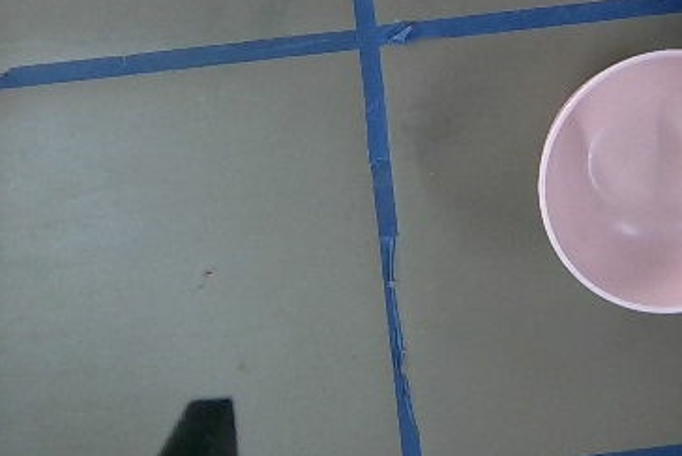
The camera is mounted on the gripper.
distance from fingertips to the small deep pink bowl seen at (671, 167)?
30.1 cm
